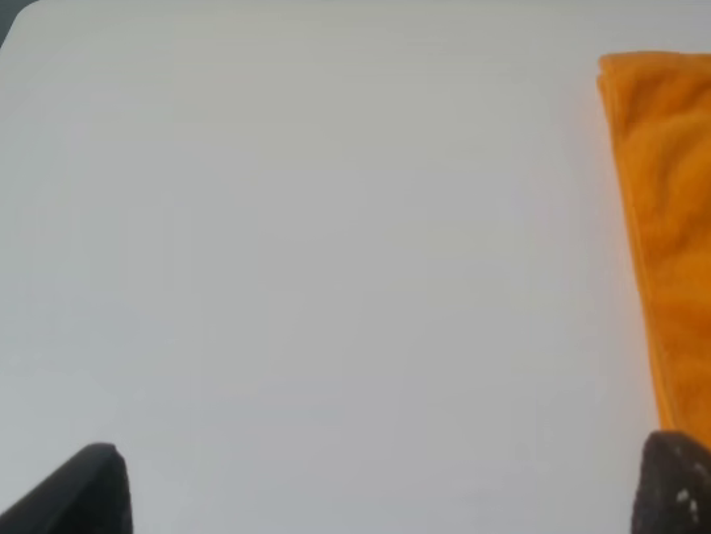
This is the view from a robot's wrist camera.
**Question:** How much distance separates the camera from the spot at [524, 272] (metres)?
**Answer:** 0.478

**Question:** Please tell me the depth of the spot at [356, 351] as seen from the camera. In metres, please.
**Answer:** 0.440

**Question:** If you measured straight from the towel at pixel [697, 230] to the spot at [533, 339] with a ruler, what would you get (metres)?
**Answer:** 0.124

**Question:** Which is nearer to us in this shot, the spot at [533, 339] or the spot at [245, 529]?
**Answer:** spot at [245, 529]

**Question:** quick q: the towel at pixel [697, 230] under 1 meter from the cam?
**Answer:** Yes

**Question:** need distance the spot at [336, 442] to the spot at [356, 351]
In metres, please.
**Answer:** 0.055

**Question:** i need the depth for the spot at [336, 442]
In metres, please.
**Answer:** 0.406

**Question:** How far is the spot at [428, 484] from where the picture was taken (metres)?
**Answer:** 0.393

